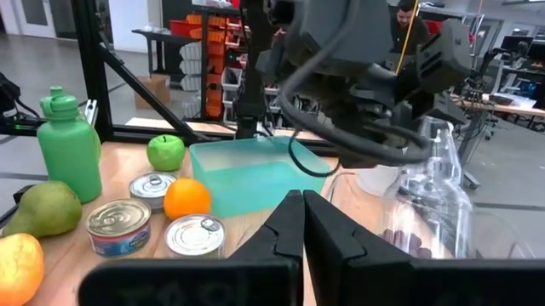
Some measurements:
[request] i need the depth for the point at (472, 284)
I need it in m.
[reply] Approximately 0.035 m.
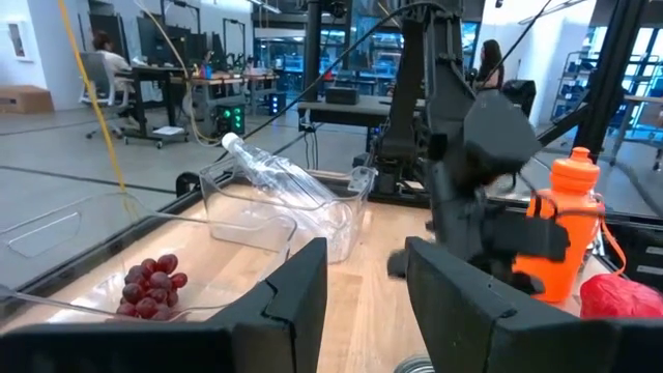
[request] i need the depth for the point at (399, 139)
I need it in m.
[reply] Approximately 0.659 m.
